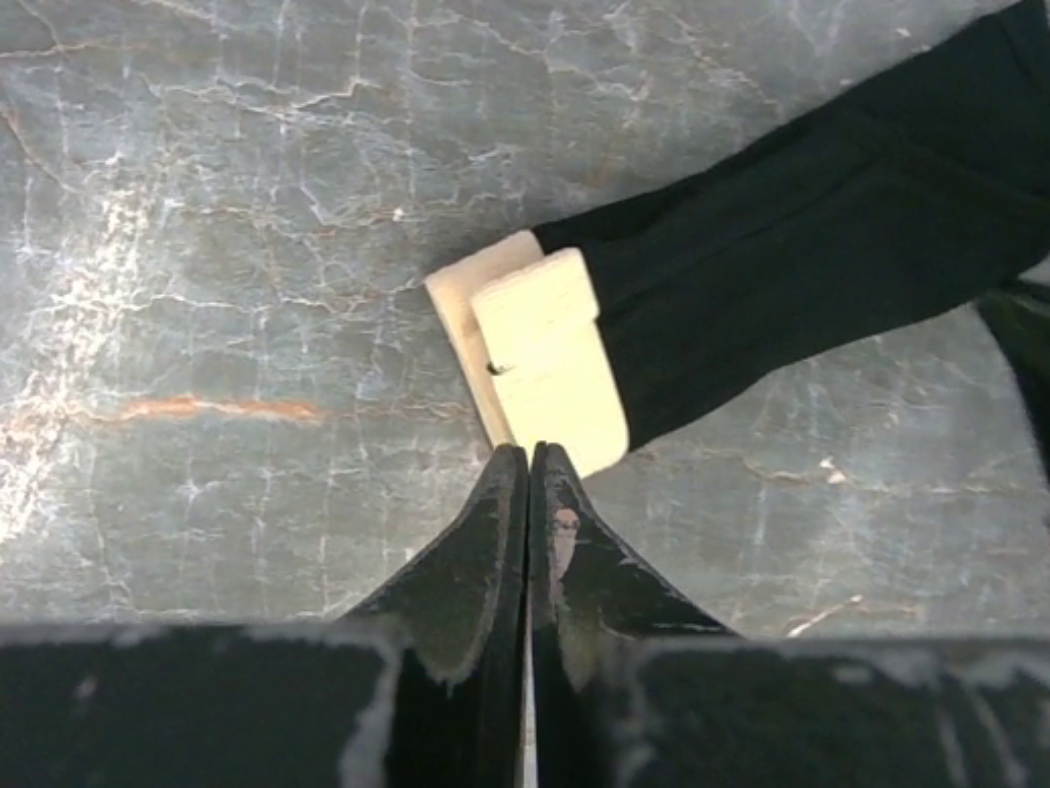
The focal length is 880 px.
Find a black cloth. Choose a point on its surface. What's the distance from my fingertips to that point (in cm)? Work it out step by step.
Where the fingertips would meet: at (530, 466), depth ≈ 14.9 cm
Black cloth: at (896, 202), depth ≈ 27.9 cm
Ahead = object depth − fingertip depth = 27.9 − 14.9 = 13.0 cm
Right of the fingertips ≈ 11.5 cm
Down from the fingertips ≈ -6.8 cm
Total distance = √(ahead² + right² + down²) = √(13.0² + 11.5² + (-6.8)²) = 18.6 cm
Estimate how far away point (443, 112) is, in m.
0.259
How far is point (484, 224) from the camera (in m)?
0.267
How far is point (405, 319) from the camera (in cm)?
26.4
